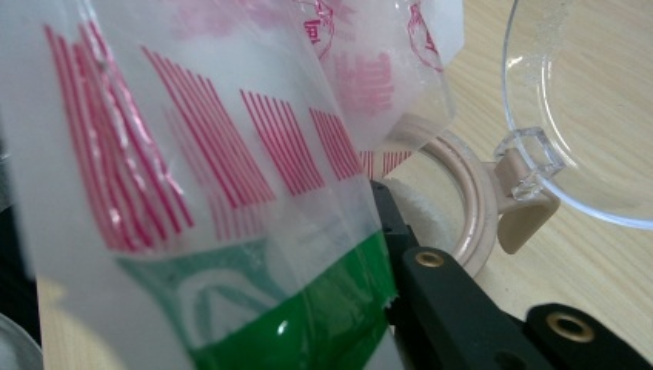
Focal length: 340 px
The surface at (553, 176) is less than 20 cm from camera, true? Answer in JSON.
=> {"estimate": true}
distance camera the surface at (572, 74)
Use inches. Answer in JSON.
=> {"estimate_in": 10.2}
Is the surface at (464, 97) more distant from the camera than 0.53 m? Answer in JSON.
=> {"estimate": false}
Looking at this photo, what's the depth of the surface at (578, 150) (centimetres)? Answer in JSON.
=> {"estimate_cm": 22.5}
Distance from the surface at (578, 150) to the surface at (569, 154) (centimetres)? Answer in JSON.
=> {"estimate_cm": 0.8}
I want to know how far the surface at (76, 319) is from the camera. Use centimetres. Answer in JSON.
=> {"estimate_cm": 19.5}
